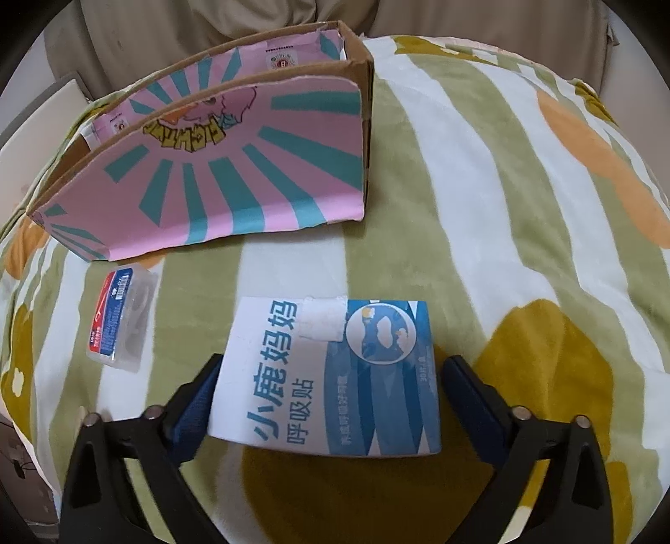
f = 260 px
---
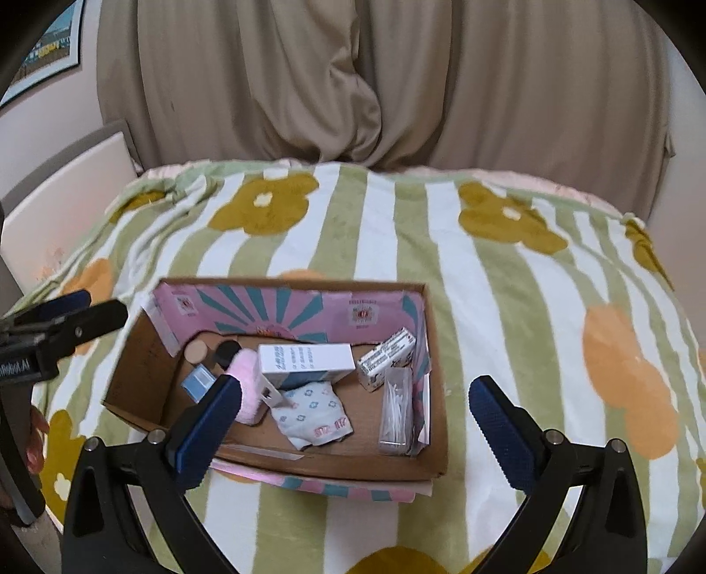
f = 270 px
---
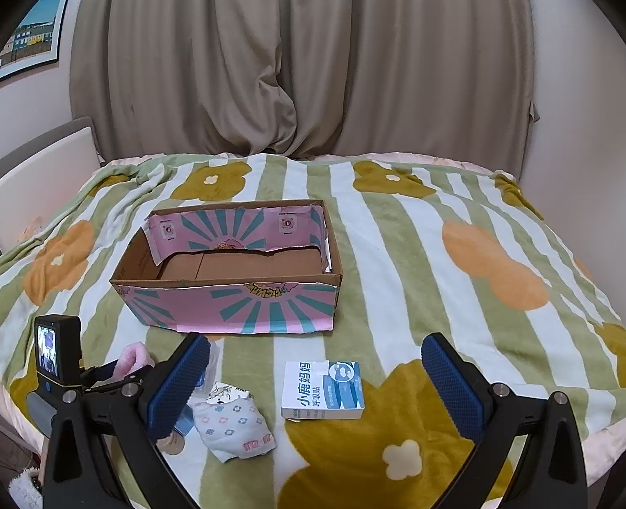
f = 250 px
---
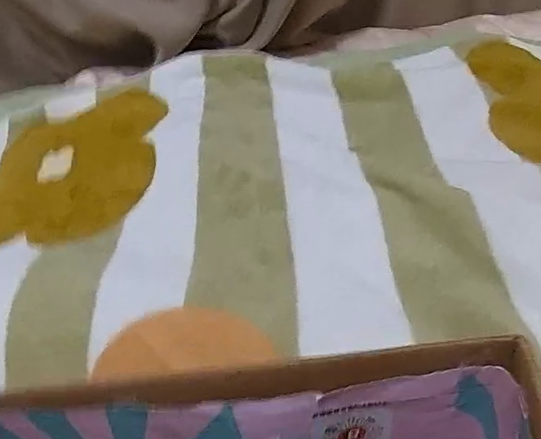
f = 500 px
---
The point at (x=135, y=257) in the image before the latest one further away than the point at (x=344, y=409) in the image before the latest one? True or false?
true

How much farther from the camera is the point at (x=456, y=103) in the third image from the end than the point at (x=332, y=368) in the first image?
501 millimeters

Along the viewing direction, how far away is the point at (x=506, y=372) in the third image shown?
247 millimeters

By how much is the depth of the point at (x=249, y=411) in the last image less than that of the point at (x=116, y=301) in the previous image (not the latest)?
198 millimeters

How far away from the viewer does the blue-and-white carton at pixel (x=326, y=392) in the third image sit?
234 millimeters

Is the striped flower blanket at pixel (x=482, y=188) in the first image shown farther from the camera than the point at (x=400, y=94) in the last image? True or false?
false

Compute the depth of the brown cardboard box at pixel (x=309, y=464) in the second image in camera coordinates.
157 millimeters

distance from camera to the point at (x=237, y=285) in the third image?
274 millimeters

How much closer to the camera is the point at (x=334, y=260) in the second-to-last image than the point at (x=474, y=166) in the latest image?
74 millimeters

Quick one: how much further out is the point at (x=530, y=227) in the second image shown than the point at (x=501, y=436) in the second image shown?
388 millimeters

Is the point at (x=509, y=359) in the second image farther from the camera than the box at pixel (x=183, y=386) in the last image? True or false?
true

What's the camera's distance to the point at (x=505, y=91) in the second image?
532 millimeters

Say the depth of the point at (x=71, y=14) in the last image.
664 millimeters

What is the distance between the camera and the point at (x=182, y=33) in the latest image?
641 millimeters

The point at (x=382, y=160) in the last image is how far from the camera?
419 millimeters

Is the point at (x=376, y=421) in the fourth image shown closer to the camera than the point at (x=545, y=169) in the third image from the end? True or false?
true

